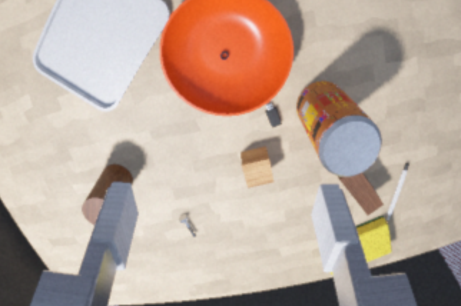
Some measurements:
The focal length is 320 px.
1. Find: distance between gripper tips and the cylinder at column 100, row 188. A rough figure will do.
12 inches from the fingertips.
2. Give the distance from the end effector fingertips to the bowl at column 235, row 35. A rough figure will do.
Something like 11 inches.
3. How far should I advance the hand so its fingertips are level with the block at column 362, row 192? A rough figure will do.
Around 8 inches forward.
4. How far does the TCP still need to travel forward to reach the level of the can at column 338, row 129? A rough figure will do.
Approx. 6 inches.
5. side-to-side offset of the block at column 362, row 192 from fingertips
A rough figure will do.
Close to 7 inches right.
6. Please report the left/right offset of the tray at column 99, row 35 from the gripper. A rough figure will do.
Close to 6 inches left.
